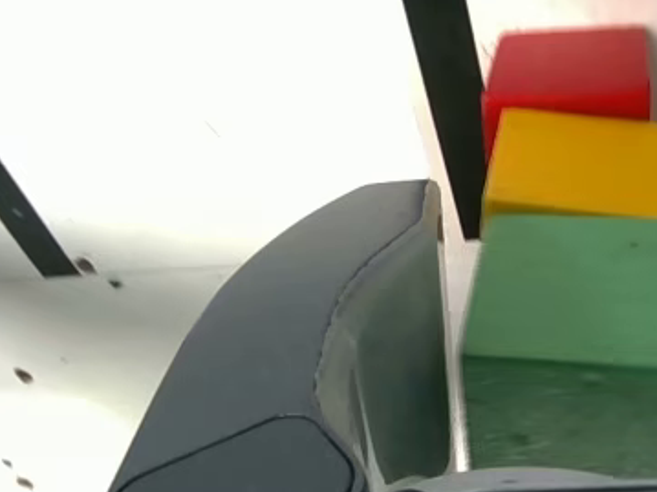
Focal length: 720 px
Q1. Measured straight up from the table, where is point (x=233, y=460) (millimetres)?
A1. 159

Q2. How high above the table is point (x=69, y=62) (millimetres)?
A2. 0

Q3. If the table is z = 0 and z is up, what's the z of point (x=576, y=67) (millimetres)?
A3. 25

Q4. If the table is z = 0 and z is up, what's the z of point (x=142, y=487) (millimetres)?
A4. 163

